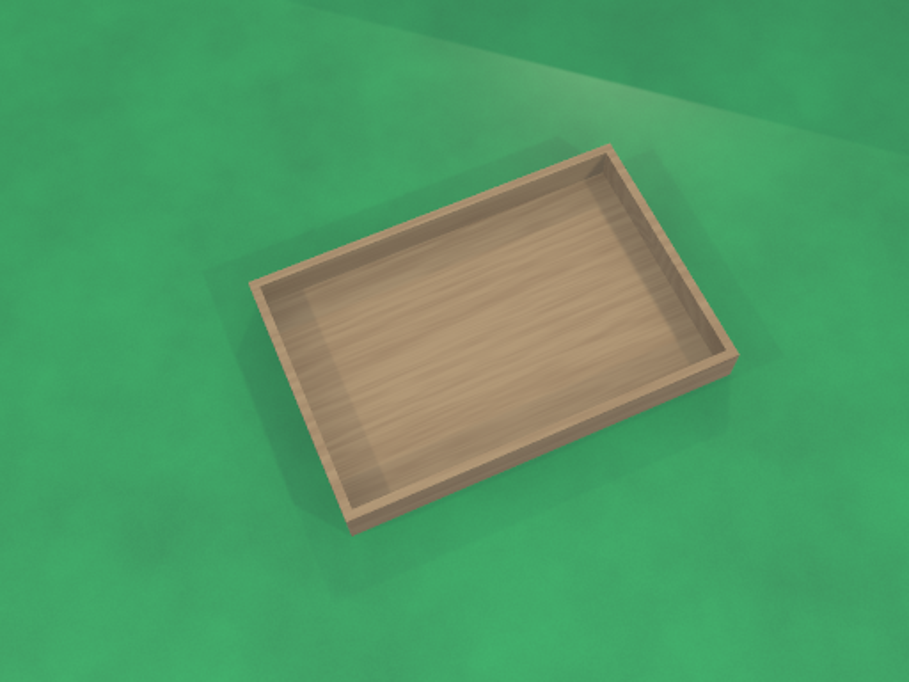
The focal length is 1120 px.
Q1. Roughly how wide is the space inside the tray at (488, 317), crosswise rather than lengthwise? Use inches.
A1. 3.7

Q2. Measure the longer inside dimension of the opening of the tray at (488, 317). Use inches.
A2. 5.7

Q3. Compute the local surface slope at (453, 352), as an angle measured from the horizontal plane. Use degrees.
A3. 0

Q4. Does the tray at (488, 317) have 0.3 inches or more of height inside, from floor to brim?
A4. yes

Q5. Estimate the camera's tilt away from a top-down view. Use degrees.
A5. 26

